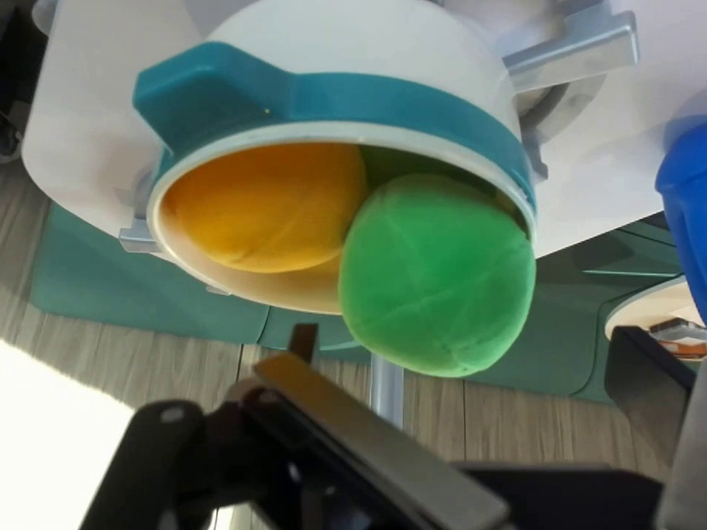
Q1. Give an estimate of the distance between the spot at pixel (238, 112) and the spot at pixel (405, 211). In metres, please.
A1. About 0.052 metres.

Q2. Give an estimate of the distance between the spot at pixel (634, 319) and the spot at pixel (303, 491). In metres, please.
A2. About 2.009 metres.

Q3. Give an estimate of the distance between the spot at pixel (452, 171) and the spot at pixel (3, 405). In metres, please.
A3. About 1.957 metres.

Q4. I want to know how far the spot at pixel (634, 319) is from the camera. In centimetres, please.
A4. About 184.4 centimetres.

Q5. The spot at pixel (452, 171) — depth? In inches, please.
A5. About 6.1 inches.

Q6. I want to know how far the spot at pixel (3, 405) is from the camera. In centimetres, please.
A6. About 169.5 centimetres.

